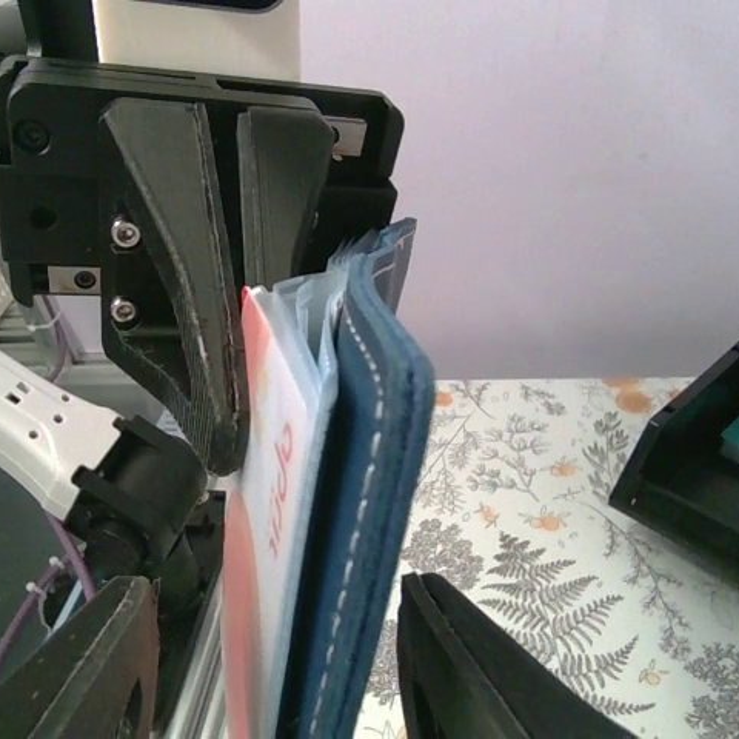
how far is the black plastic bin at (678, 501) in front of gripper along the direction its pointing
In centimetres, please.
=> roughly 29.3 centimetres
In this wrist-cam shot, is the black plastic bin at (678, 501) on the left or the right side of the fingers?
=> right
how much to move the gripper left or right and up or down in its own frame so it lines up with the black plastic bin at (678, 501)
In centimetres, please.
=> right 25.9 centimetres and down 19.0 centimetres
